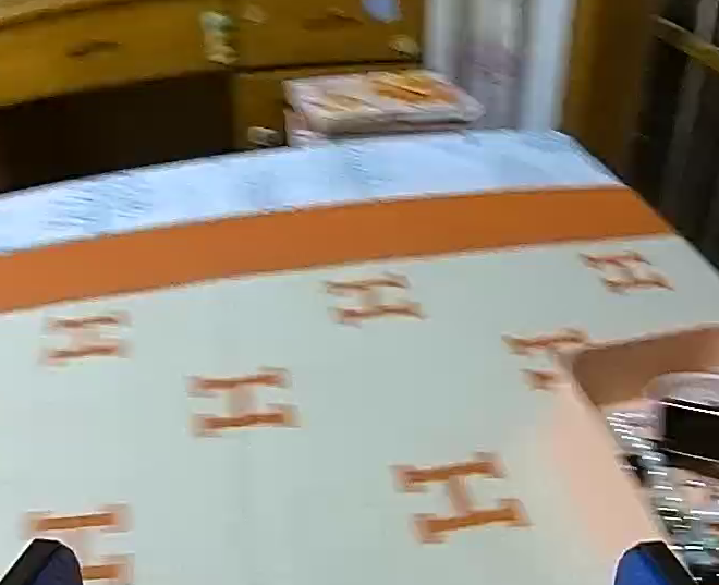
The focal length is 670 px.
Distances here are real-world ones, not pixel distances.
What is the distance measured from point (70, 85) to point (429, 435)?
1031 millimetres

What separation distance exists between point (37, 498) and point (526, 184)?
42.3cm

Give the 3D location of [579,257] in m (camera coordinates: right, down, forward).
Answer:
(0.150, -0.026, 0.443)

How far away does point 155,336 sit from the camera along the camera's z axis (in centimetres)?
37.7

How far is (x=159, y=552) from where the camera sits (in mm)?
262

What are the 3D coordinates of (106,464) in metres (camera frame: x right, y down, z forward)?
(-0.123, 0.081, 0.300)

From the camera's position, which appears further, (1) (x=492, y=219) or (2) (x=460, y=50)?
(2) (x=460, y=50)

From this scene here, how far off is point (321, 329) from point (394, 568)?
0.157 meters

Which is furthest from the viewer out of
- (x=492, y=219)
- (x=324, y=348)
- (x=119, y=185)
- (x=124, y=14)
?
(x=124, y=14)

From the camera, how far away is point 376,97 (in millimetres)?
965

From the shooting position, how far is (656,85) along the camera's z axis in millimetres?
910

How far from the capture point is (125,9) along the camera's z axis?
1025 mm

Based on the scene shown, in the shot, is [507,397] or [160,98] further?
[160,98]

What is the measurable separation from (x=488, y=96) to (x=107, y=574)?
1.129 metres

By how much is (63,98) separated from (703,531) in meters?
1.275

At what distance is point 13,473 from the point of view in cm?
29.3

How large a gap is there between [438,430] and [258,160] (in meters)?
0.328

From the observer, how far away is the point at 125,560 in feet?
0.846

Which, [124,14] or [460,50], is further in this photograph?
[460,50]

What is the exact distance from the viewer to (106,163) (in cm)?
127.9

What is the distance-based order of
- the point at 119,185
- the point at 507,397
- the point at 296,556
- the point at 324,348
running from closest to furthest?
the point at 296,556
the point at 507,397
the point at 324,348
the point at 119,185

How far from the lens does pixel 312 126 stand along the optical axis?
3.031ft

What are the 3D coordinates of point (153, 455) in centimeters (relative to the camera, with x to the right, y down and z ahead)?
(-10.0, 7.8, 30.5)
